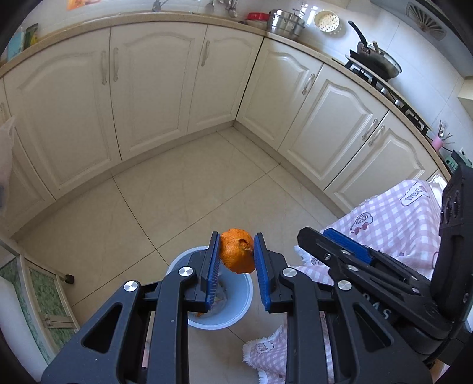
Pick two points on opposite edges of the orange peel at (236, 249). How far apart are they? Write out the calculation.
True size ≈ 3.4 cm
Opposite edges: (235, 228), (238, 274)
Size in pixels = sqrt((238 - 235)^2 + (274 - 228)^2) = 46 px
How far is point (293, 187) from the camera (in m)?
1.15
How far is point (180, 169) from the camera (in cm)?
97.9
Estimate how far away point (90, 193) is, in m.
0.72
